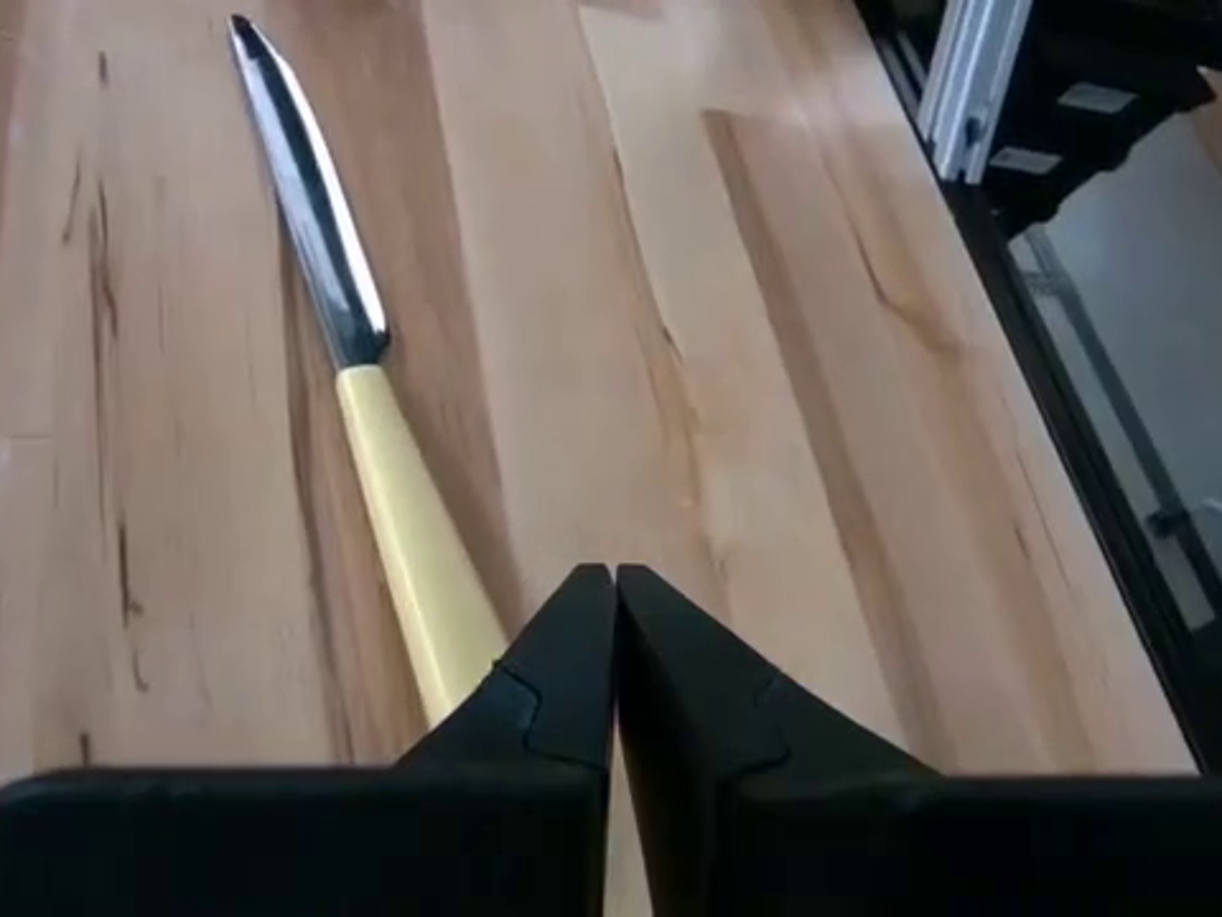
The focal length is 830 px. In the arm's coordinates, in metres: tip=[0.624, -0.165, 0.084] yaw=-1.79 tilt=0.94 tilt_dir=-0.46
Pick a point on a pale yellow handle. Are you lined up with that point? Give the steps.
Pale yellow handle: at (395, 510)
Going straight down, the gripper lands at: (500, 724)
Error right in the image ~ -0.026 m
Error up in the image ~ 0.036 m
Image right, in the arm's axes = (cos(yaw), sin(yaw)) = (cos(-1.79), sin(-1.79)) = (-0.217, -0.976)
Image up, in the arm's axes = (-sin(yaw), cos(yaw)) = (0.976, -0.217)
Move = error right * image right + error up * image up = -0.026 * (-0.217, -0.976) + 0.036 * (0.976, -0.217) = (0.041, 0.018) m
Target = tip + move = (0.624, -0.165) + (0.041, 0.018) = (0.665, -0.147) m
Length of the move = sqrt(0.041**2 + 0.018**2) = 0.045 m
Lined up (within 0.02 m)? 0.045 >= 0.02, so no
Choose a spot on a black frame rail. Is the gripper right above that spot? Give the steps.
Black frame rail: at (1070, 421)
Going straight down, the gripper lands at: (500, 724)
Error right in the image ~ 0.185 m
Error up in the image ~ 0.110 m
Image right, in the arm's axes = (cos(yaw), sin(yaw)) = (cos(-1.79), sin(-1.79)) = (-0.217, -0.976)
Image up, in the arm's axes = (-sin(yaw), cos(yaw)) = (0.976, -0.217)
Move = error right * image right + error up * image up = 0.185 * (-0.217, -0.976) + 0.110 * (0.976, -0.217) = (0.067, -0.204) m
Target = tip + move = (0.624, -0.165) + (0.067, -0.204) = (0.691, -0.369) m
Length of the move = sqrt(0.067**2 + (-0.204)**2) = 0.215 m
Lined up (within 0.02 m)? 0.215 >= 0.02, so no
